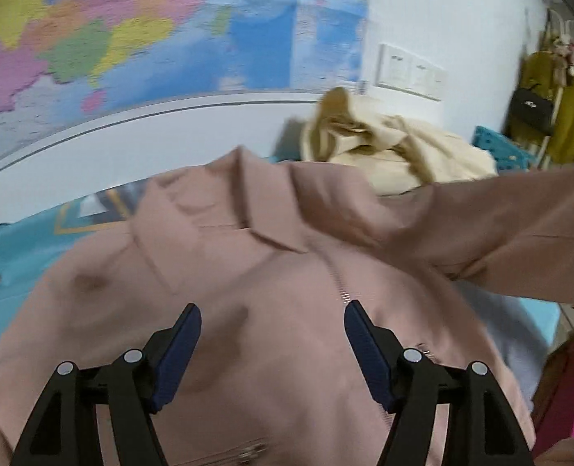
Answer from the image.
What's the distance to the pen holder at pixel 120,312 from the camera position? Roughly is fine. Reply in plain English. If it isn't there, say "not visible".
not visible

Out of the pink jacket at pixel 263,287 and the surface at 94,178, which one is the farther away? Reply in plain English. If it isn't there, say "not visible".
It would be the surface at 94,178.

